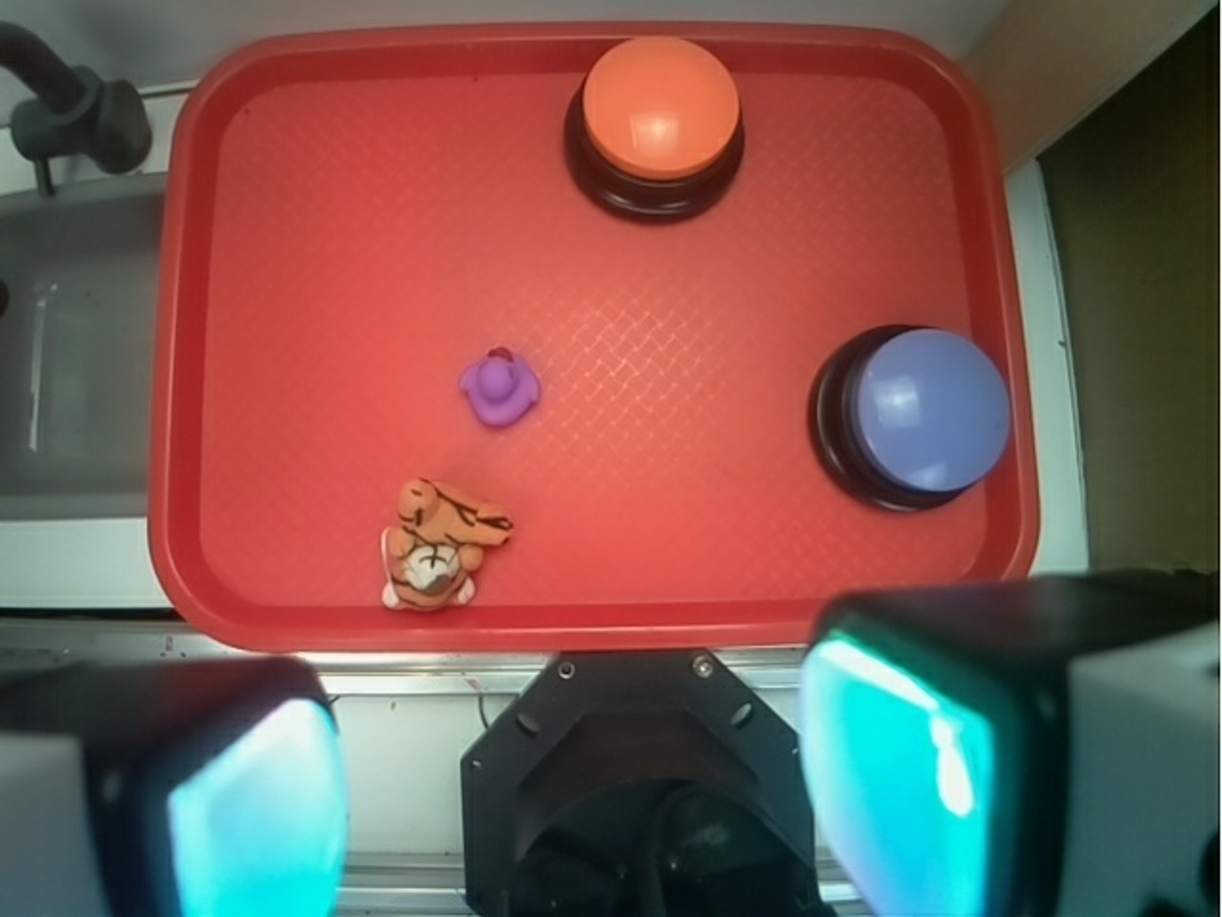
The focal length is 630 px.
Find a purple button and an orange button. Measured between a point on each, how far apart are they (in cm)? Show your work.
Purple button: pixel (930, 402), depth ≈ 26.2 cm
Orange button: pixel (659, 100), depth ≈ 27.2 cm
Offset in the image plane ≈ 17.6 cm
Depth offset = 27.2 − 26.2 = 1.0 cm
Straight-line distance = √(offset in the image plane² + depth offset²) = √(17.6² + 1.0²) = 17.6 cm
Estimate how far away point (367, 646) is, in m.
0.27
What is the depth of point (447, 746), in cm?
28.5
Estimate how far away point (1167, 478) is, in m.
0.26
